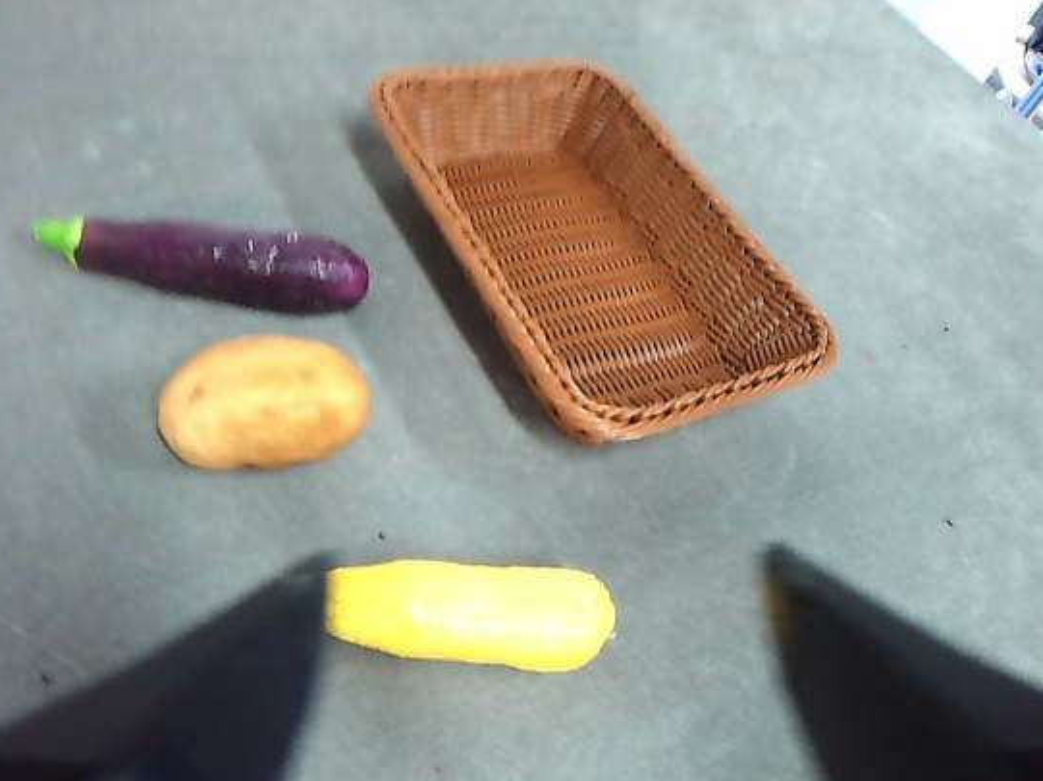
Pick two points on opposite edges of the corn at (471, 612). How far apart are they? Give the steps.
True size ~ 4.1 cm
Opposite edges: (468, 662), (474, 564)
Size in the image = sqrt((474 - 468)**2 + (662 - 564)**2) = 98 px
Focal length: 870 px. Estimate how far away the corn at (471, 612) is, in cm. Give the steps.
Depth = focal length * true size / size in the image = 870 * 4.1 / 98 = 36.4 cm
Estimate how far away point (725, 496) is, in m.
0.501
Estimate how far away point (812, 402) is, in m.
0.570
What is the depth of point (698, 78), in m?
0.792
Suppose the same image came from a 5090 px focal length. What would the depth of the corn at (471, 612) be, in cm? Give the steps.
Depth = focal length * true size / size in the image = 5090 * 4.1 / 98 = 212.9 cm
